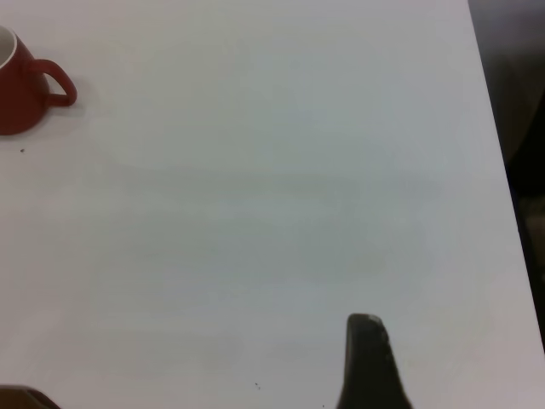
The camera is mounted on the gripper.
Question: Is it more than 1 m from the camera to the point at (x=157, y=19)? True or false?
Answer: False.

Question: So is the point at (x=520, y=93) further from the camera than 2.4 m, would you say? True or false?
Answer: False.

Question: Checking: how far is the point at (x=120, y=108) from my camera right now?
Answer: 0.585 m.

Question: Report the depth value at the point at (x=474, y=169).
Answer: 0.548 m.

